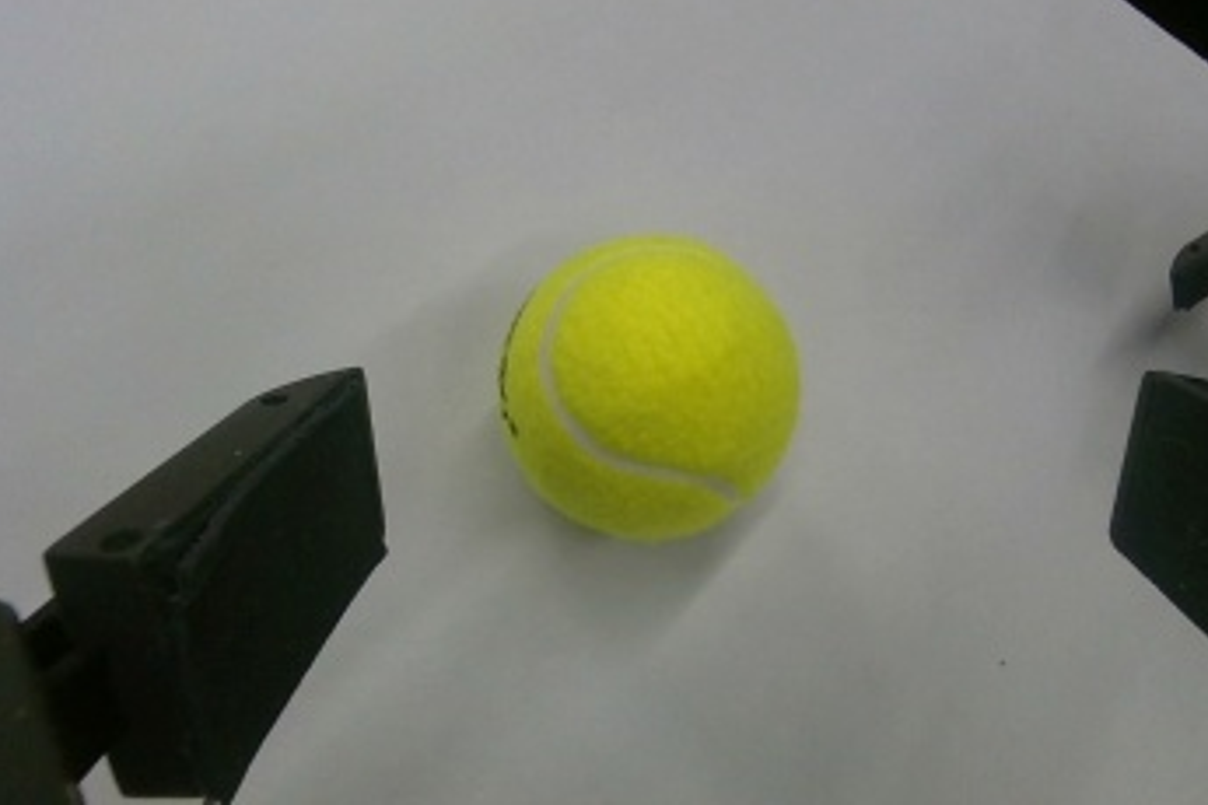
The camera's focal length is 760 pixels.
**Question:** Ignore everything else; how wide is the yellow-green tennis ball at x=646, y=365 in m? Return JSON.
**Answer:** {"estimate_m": 0.059}

